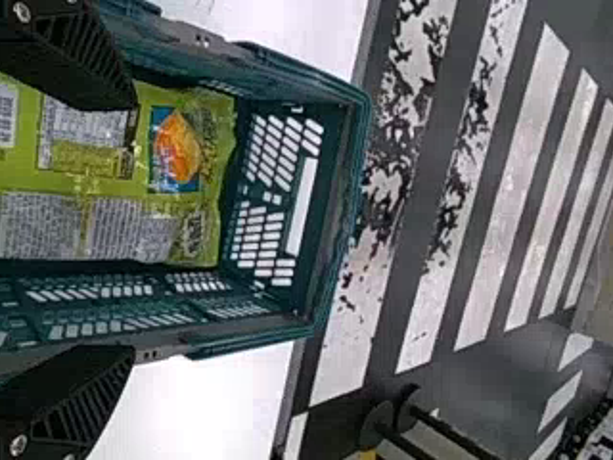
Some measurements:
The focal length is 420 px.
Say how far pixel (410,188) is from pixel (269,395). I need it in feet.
5.5
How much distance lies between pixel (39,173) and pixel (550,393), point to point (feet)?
22.5
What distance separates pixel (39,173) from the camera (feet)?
0.9
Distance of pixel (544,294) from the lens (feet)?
14.0
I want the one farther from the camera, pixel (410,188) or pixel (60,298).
pixel (410,188)
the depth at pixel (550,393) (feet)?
18.8
